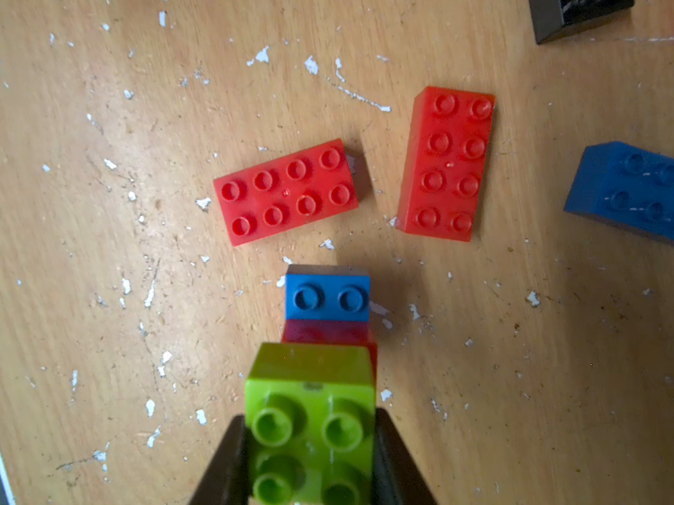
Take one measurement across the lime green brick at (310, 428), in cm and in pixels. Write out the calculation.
Physical span ≈ 2.8 cm
Edge pixels: (249, 426), (372, 431)
Apparent span = √((372 − 249)² + (431 − 426)²) = 123 px
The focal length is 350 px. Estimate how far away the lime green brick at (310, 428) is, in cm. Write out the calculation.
Depth = focal length × physical span / apparent span = 350 × 2.8 / 123 = 8.0 cm
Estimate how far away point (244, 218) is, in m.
0.162
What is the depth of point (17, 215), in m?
0.192
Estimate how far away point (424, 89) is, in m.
0.160
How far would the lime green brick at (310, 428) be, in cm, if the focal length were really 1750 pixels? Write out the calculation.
Depth = focal length × physical span / apparent span = 1750 × 2.8 / 123 = 39.8 cm
